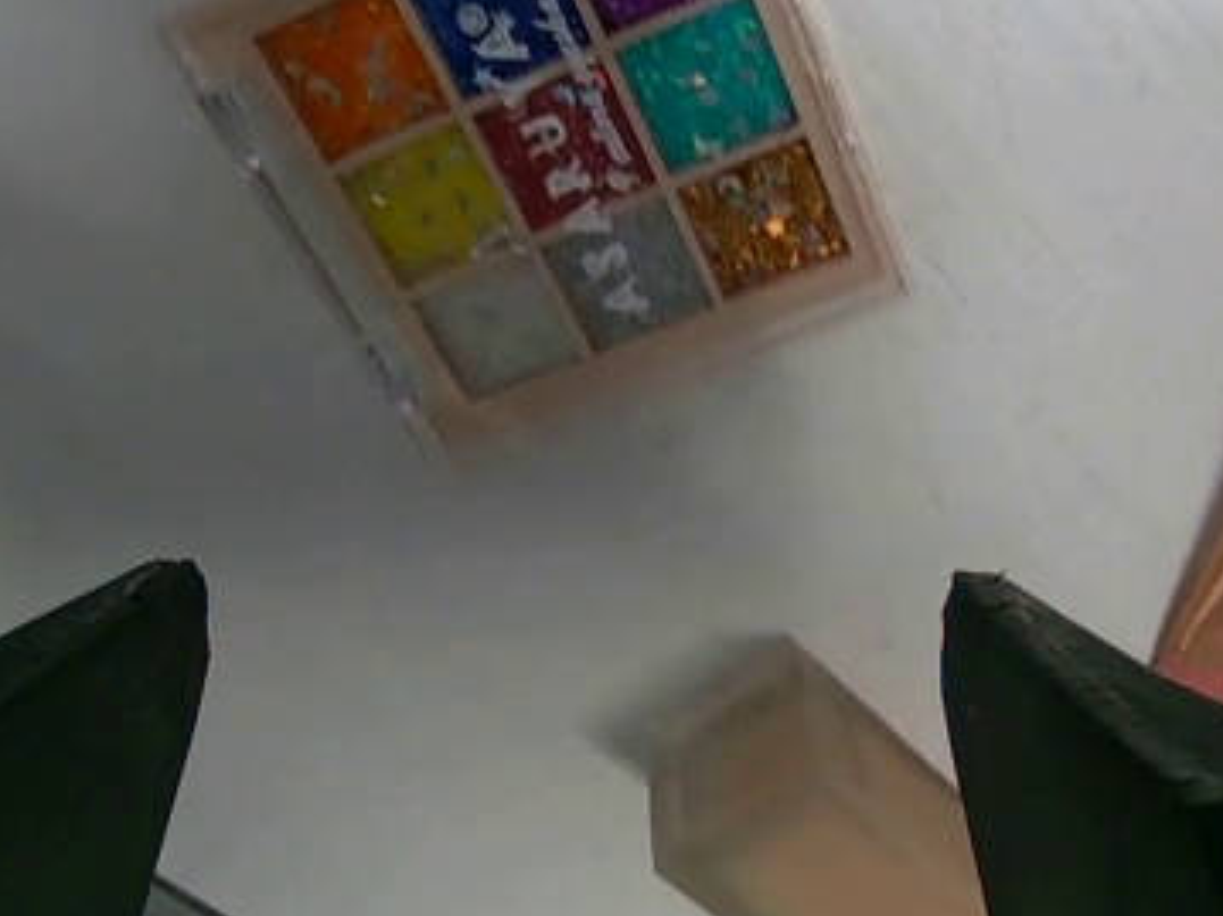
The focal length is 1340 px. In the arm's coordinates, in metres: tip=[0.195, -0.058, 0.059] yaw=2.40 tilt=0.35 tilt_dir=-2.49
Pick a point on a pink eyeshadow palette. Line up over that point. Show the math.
Pink eyeshadow palette: pixel (529, 107)
Where the gripper would land: (558, 391)
Offset right in the image ≈ -0.002 m
Offset up in the image ≈ 0.043 m
Image right, in the arm's axes = (cos(yaw), sin(yaw)) = (cos(2.40), sin(2.40)) = (-0.737, 0.675)
Image up, in the arm's axes = (-sin(yaw), cos(yaw)) = (-0.675, -0.737)
Move = offset right · image right + offset up · image up = -0.002 · (-0.737, 0.675) + 0.043 · (-0.675, -0.737) = (-0.028, -0.033) m
Target = tip + move = (0.195, -0.058) + (-0.028, -0.033) = (0.167, -0.091) m
Length of the move = √((-0.028)² + (-0.033)²) = 0.043 m
Lined up to begin with (within 0.02 m)? 0.043 ≥ 0.02, so no
